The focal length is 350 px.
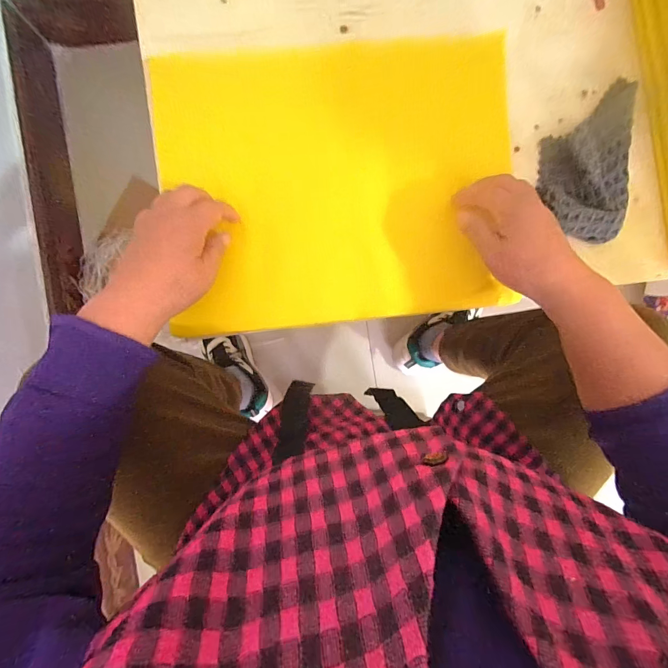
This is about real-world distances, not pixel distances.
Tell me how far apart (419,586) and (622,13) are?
0.603 metres

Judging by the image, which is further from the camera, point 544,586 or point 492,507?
point 492,507

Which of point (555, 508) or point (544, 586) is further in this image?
point (555, 508)

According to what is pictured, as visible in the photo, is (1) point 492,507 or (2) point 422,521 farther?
(1) point 492,507

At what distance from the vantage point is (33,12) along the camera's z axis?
2.292 feet

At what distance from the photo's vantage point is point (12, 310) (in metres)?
0.553

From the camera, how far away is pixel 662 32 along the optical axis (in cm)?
36.5

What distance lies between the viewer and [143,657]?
12.4cm

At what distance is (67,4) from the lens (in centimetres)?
72.8

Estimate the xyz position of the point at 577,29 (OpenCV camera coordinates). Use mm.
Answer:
(276, -346, 394)

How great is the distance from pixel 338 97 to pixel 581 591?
1.426ft

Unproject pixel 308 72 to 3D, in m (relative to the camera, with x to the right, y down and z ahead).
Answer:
(-0.027, -0.272, 0.361)

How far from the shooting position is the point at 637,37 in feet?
1.277

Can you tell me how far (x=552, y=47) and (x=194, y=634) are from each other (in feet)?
1.942

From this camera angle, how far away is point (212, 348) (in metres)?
0.713

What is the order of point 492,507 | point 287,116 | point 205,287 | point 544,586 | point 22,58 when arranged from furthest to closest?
point 22,58
point 287,116
point 205,287
point 492,507
point 544,586

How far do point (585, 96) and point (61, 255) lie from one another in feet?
2.914

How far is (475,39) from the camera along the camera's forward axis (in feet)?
1.175

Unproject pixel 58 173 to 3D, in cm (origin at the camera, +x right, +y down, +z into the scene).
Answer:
(-57.8, -33.7, 72.9)

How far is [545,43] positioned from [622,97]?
10.5 cm

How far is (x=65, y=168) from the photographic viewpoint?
0.753m

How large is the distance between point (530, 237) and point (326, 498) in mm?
250

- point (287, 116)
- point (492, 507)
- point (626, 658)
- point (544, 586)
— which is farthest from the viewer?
point (287, 116)
